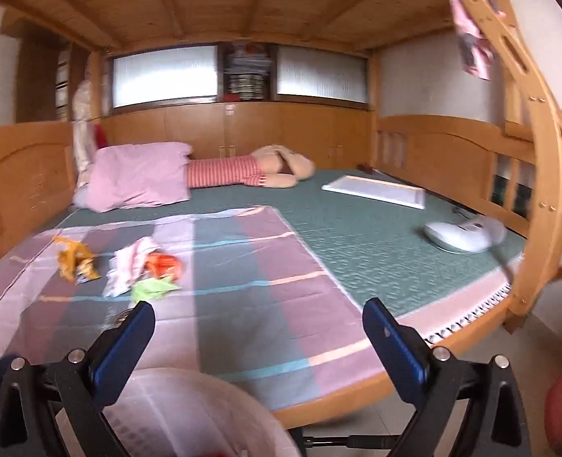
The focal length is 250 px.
* **the point at 319,400 depth:** 10.9 inches.
* **range to the point at 345,210:** 36.6 inches.
* **spatial distance the point at 345,210 to the point at 319,400:** 29.2 inches.
